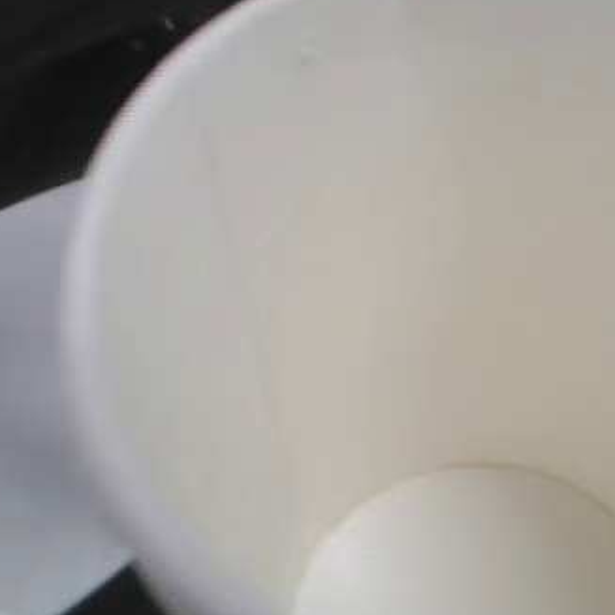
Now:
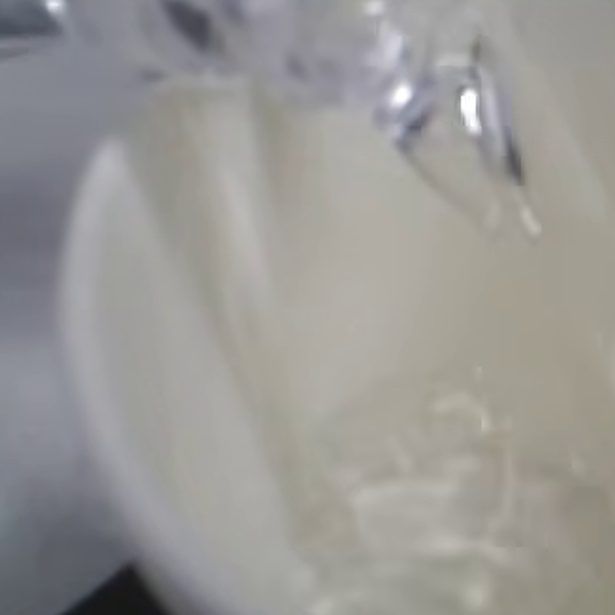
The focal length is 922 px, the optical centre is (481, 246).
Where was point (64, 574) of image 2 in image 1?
out of view
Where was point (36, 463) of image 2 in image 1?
out of view
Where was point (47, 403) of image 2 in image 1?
out of view
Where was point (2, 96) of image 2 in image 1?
out of view
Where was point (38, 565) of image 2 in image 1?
out of view
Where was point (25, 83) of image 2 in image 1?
out of view
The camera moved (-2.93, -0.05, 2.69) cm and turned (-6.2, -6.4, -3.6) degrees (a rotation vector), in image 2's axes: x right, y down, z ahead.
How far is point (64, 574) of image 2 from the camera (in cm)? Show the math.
Same point in image 1: out of view, so can't triangulate
Depth ≈ 17.7 cm
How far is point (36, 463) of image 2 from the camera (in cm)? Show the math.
Same point in image 1: out of view, so can't triangulate
Depth ≈ 19.5 cm
